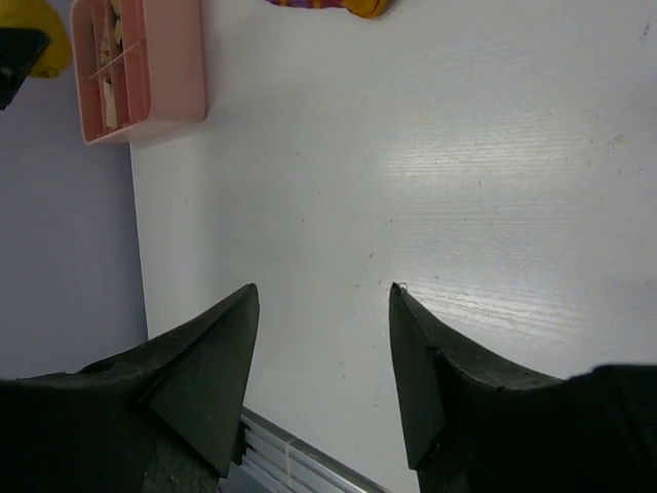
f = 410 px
- Is it pixel (371, 243) or pixel (267, 68) that's farther from the camera?
- pixel (267, 68)
- Along the optical axis, what's the offset from pixel (409, 402) to pixel (128, 244), in cm? Roughly is fine.
- approximately 73 cm
- Is pixel (217, 87) or is pixel (371, 74) the farther one from the camera?
- pixel (217, 87)
- Need depth of pixel (561, 145) from the camera. In cm, please. Roughly is fine.
- approximately 27 cm
